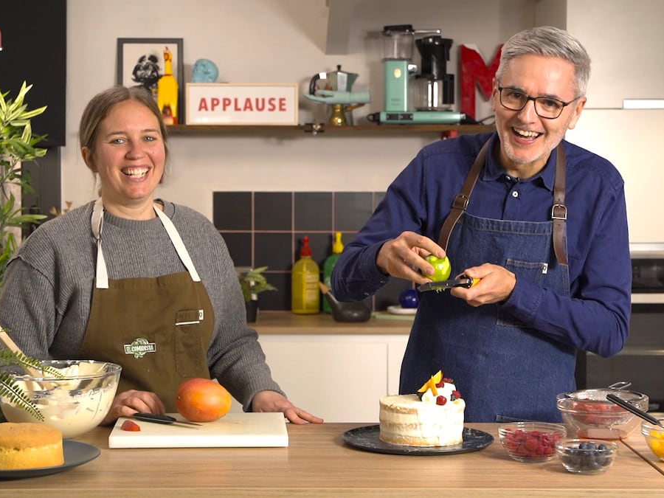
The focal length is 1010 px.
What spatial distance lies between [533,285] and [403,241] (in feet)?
0.93

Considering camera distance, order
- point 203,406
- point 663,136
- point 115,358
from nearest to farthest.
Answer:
point 203,406 < point 115,358 < point 663,136

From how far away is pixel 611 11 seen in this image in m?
3.89

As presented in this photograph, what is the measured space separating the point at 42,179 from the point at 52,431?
296cm

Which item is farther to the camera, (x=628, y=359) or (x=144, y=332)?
(x=628, y=359)

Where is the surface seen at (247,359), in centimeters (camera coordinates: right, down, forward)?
(-20, 26, 239)

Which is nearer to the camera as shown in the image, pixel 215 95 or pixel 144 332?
pixel 144 332

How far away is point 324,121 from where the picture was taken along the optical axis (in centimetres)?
446

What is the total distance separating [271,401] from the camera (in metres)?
2.23

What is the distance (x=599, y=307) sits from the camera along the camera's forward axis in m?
2.14

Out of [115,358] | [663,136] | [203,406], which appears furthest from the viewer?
[663,136]

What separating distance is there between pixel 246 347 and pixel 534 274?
27.6 inches

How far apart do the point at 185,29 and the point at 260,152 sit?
63cm

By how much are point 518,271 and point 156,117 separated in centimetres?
91

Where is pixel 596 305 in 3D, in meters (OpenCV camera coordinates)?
(0.56, 0.12, 2.14)

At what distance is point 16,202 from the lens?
4.01 metres

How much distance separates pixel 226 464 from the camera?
66.5 inches

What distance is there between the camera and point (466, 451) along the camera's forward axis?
1.76 m

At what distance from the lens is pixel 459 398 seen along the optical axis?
1.84 m

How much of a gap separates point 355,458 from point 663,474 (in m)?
0.51

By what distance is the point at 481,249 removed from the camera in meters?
2.27

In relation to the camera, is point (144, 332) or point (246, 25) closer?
point (144, 332)

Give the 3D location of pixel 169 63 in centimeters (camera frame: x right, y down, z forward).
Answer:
(-69, -78, 429)
